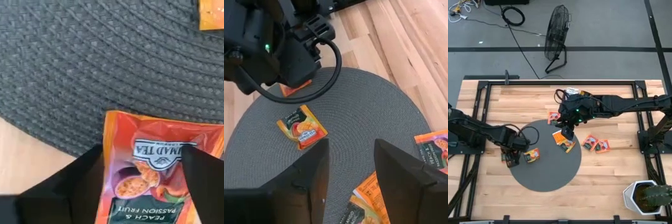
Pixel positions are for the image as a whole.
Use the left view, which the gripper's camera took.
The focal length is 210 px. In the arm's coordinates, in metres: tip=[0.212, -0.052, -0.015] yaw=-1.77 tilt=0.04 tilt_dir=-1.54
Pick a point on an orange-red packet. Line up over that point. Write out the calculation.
Orange-red packet: pixel (110, 169)
Going straight down, the gripper lands at: (145, 155)
Error right in the image ≈ -0.018 m
Error up in the image ≈ -0.003 m
Image right, in the arm's axes = (cos(yaw), sin(yaw)) = (cos(-1.77), sin(-1.77)) = (-0.198, -0.980)
Image up, in the arm's axes = (-sin(yaw), cos(yaw)) = (0.980, -0.198)
Move = error right × image right + error up × image up = -0.018 × (-0.198, -0.980) + (-0.003) × (0.980, -0.198) = (0.001, 0.018) m
Target = tip + move = (0.212, -0.052) + (0.001, 0.018) = (0.213, -0.034) m
Length of the move = √(0.001² + 0.018²) = 0.018 m
Lined up before moving (within 0.02 m)? 0.018 < 0.02, so yes
